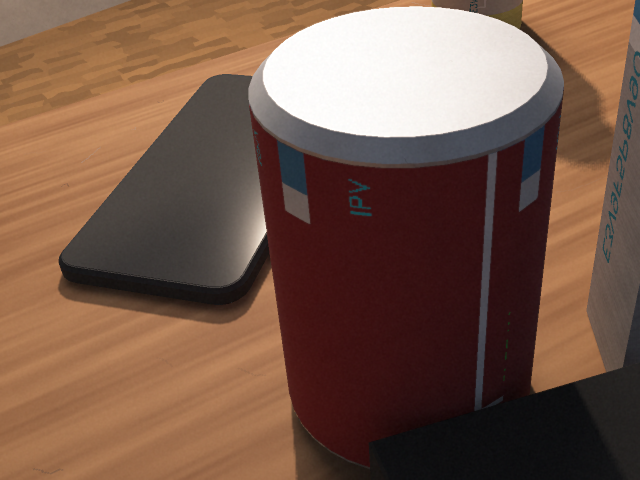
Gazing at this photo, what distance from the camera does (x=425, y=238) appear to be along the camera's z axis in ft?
0.615

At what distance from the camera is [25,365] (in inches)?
11.36

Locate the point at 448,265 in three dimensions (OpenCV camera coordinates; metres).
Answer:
(0.029, 0.006, 0.193)

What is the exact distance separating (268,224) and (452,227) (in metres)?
0.051

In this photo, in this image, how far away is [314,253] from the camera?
200 mm

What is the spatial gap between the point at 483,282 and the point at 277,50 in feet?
0.248

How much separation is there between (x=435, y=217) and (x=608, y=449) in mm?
76

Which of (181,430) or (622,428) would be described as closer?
(622,428)

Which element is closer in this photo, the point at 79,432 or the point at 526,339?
the point at 526,339

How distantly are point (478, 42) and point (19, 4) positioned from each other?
100.12 inches

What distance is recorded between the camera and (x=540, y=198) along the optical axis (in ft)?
0.653

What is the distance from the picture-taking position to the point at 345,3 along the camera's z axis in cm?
257.9

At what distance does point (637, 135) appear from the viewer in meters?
0.225

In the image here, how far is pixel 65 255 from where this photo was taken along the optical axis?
32.1 cm

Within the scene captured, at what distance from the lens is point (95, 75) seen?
2.318 metres

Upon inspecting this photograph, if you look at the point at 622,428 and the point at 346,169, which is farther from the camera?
the point at 622,428

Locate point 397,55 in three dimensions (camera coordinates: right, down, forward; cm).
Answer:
(1.9, -4.4, 20.6)

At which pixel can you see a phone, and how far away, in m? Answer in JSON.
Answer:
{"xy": [183, 209], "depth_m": 0.339}
